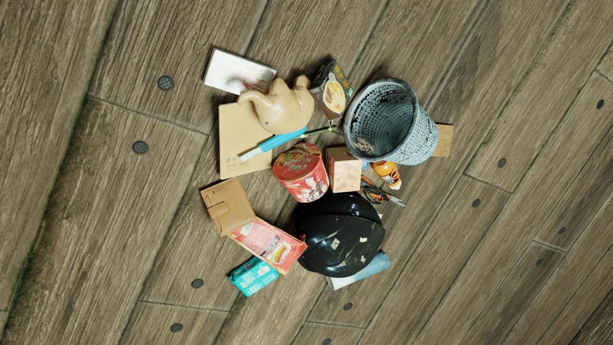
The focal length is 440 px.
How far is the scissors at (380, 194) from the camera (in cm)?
135.6
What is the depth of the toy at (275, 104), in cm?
104.7
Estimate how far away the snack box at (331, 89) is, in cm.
110.7
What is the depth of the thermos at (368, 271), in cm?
145.9
